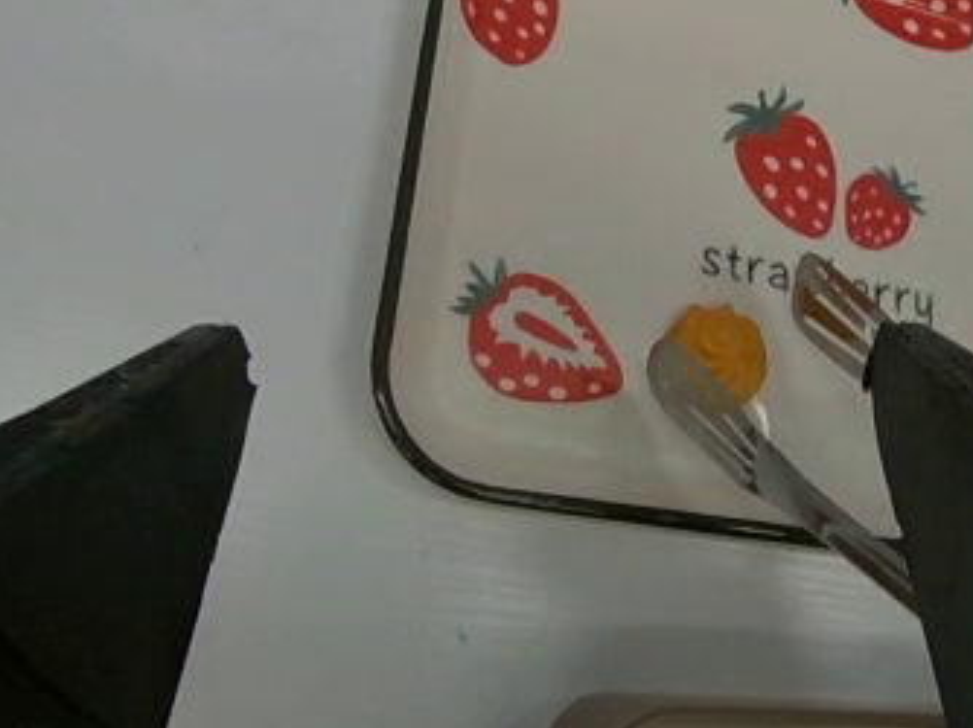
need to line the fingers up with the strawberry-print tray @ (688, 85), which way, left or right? Right.
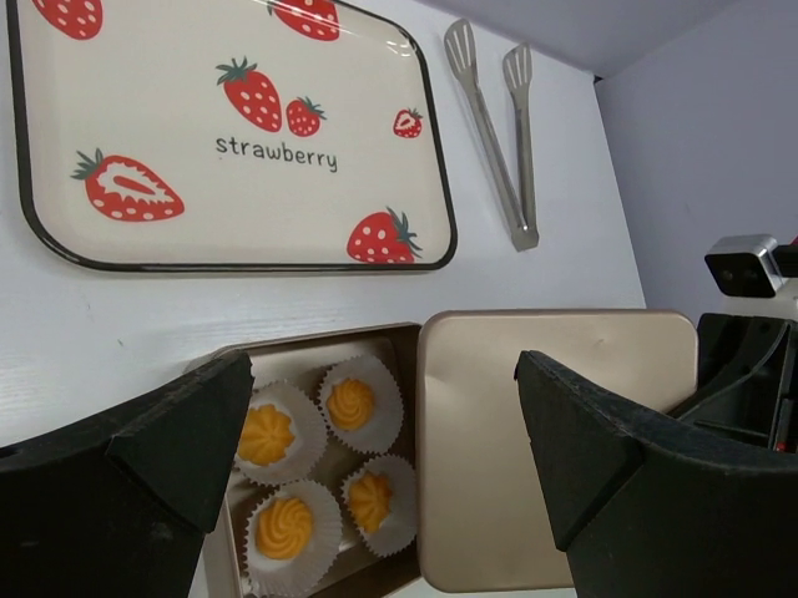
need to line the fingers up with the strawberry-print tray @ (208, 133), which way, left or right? Left.
